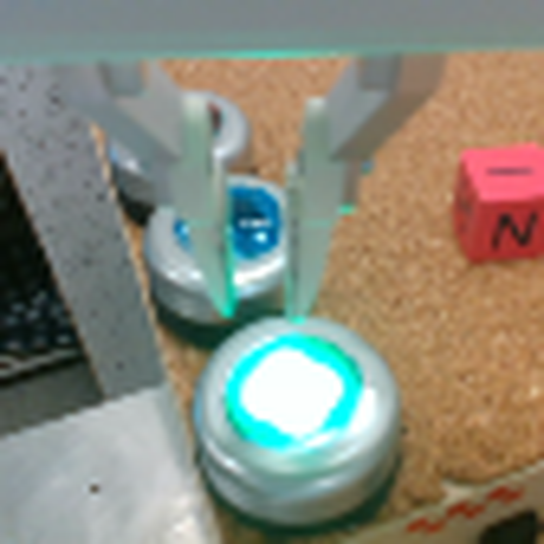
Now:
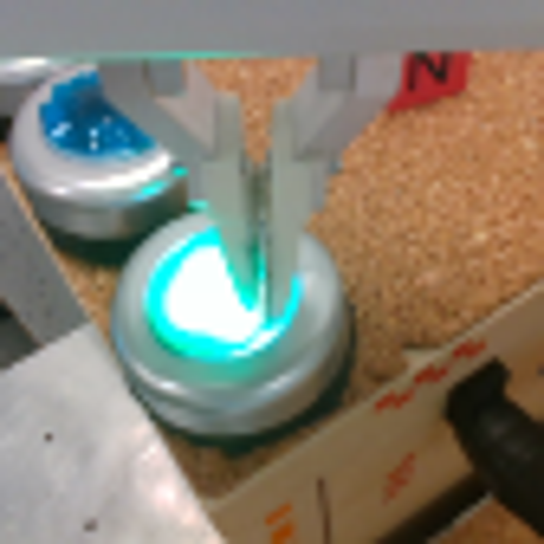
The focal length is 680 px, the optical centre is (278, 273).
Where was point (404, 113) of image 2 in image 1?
[485, 266]
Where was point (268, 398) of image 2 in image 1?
[314, 494]
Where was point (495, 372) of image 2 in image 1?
[527, 522]
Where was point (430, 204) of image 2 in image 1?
[493, 352]
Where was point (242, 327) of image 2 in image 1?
[303, 424]
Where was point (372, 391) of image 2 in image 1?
[407, 512]
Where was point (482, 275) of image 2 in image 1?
[528, 428]
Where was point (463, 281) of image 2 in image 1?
[510, 430]
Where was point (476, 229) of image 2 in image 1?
[530, 384]
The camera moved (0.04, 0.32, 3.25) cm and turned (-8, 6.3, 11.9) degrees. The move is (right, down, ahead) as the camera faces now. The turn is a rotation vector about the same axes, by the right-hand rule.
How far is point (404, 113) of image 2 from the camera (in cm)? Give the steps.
In image 1: (485, 266)
Lens distortion: small
With the camera's turn undone = (485, 266) rotated by (8, -6.3, -11.9) degrees = (393, 138)
Disparity in y = 138 - 113 = 25 px
Pixels from centre = 138 - 273 = -135 px
Depth = (focal length * move down - pixels from centre * move ahead) / disparity = (680 * 0.32 - (-135) * 3.25) / 25 = (217.6 - (-438.75)) / 25 = 656.35 / 25 = 26.3 cm
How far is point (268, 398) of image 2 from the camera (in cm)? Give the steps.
In image 1: (314, 494)
Lens distortion: small
With the camera's turn undone = (314, 494) rotated by (8, -6.3, -11.9) degrees = (273, 389)
Disparity in y = 389 - 398 = -9 px, too small to triangulate
Depth by eye ~ 17.6 cm
